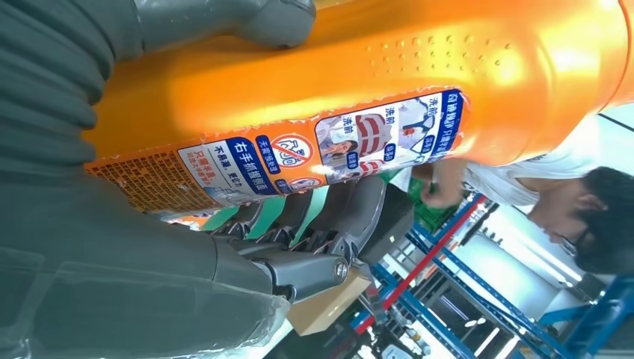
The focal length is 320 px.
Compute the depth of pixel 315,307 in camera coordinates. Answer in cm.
79.8 cm.
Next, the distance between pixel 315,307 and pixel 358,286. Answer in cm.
12.9 cm.
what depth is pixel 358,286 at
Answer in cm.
84.7 cm.
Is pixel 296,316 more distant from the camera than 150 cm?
No.
